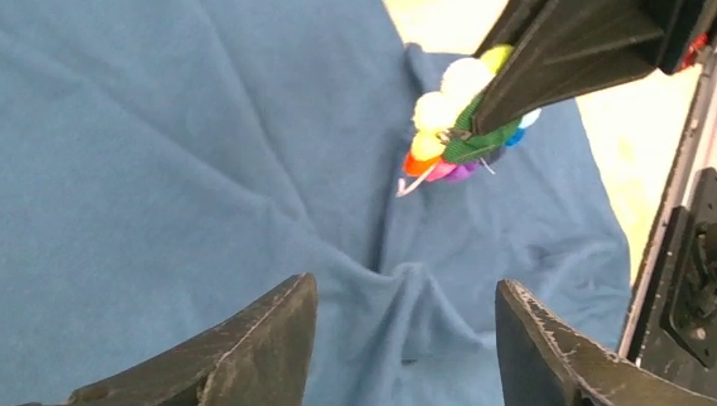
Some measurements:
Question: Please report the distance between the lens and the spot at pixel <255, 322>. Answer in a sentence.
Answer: Along the camera's viewing axis, the spot at pixel <255, 322> is 109 mm out.

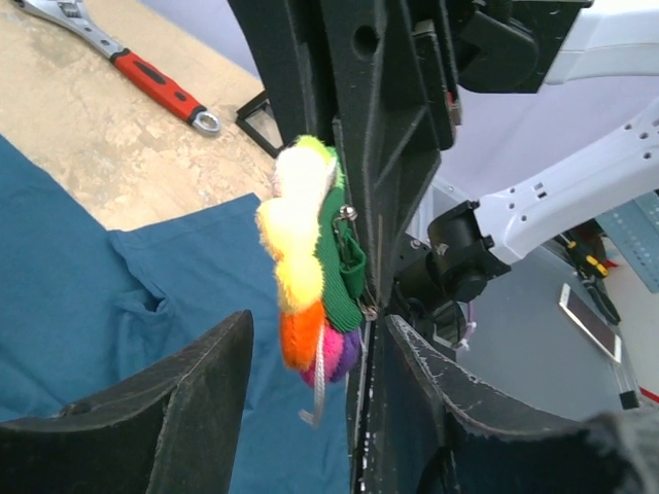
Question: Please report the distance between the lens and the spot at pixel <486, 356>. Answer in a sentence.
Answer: Along the camera's viewing axis, the spot at pixel <486, 356> is 599 mm out.

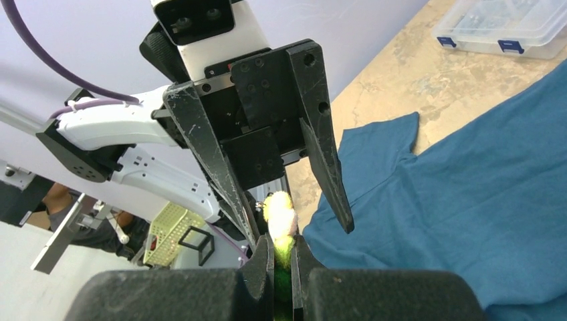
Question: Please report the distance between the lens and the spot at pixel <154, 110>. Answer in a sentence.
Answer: Along the camera's viewing axis, the spot at pixel <154, 110> is 343 mm out.

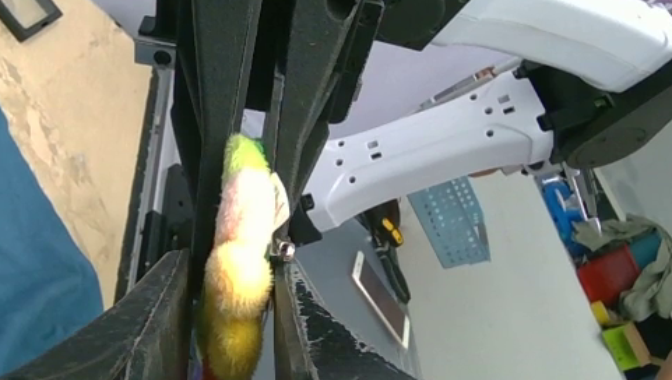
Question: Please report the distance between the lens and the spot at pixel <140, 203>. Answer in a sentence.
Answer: Along the camera's viewing axis, the spot at pixel <140, 203> is 556 mm out.

